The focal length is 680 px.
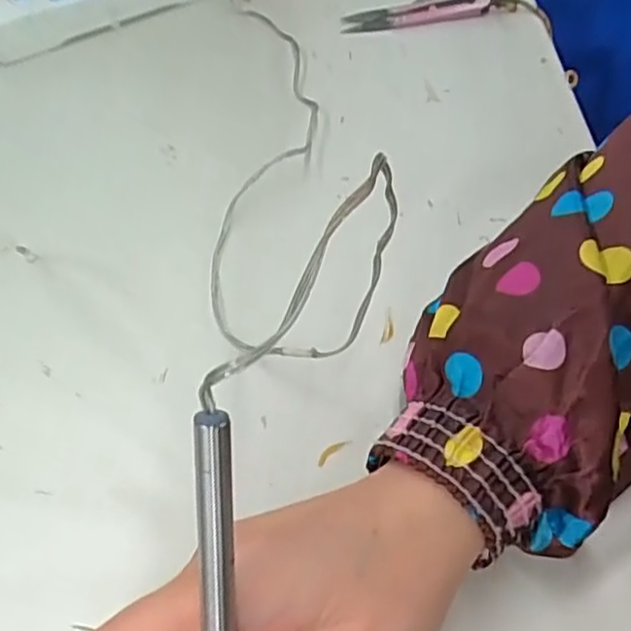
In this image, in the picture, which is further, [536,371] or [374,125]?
[374,125]

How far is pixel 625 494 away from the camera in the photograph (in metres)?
0.25

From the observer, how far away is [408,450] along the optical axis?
222 millimetres

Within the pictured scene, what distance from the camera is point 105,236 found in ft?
1.24

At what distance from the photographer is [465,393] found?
0.762 feet

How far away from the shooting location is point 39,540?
27.1 centimetres

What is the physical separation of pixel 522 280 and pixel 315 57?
28.8cm

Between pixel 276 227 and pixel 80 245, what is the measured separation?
107 mm

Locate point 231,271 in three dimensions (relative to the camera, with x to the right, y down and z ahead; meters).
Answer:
(-0.043, -0.023, 0.357)

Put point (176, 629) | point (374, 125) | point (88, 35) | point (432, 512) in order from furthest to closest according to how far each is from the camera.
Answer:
point (88, 35) → point (374, 125) → point (432, 512) → point (176, 629)

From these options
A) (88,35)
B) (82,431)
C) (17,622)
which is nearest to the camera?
(17,622)

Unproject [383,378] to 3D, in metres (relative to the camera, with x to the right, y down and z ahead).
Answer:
(0.030, 0.028, 0.297)

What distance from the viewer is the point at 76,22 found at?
1.661ft

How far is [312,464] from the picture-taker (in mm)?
282

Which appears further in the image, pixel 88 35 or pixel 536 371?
pixel 88 35

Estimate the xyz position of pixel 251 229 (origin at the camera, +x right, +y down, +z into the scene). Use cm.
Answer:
(-3.4, -4.6, 37.1)

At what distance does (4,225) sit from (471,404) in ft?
0.95

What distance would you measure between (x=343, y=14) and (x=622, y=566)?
41.7cm

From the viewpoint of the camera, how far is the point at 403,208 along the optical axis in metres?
0.36

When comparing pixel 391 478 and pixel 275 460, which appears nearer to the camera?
pixel 391 478

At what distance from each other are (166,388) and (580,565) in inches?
7.32

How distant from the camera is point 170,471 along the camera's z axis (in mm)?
286

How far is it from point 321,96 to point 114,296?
0.608ft
